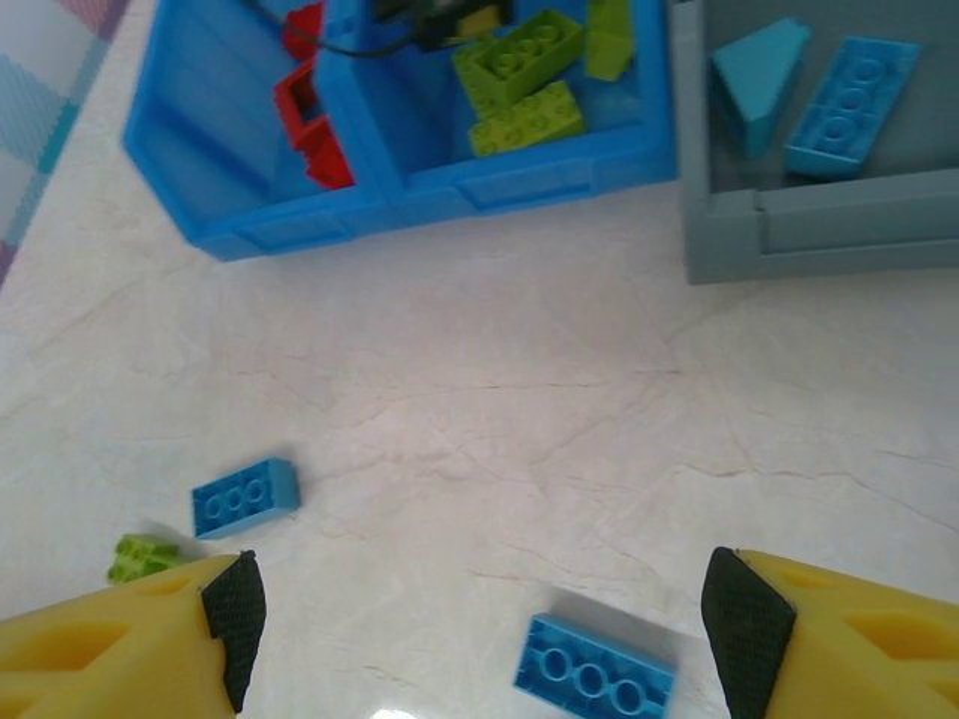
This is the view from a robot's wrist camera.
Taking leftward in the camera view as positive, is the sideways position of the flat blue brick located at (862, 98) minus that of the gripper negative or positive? negative
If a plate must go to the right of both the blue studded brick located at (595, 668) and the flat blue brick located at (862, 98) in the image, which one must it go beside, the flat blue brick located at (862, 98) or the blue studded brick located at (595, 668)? the flat blue brick
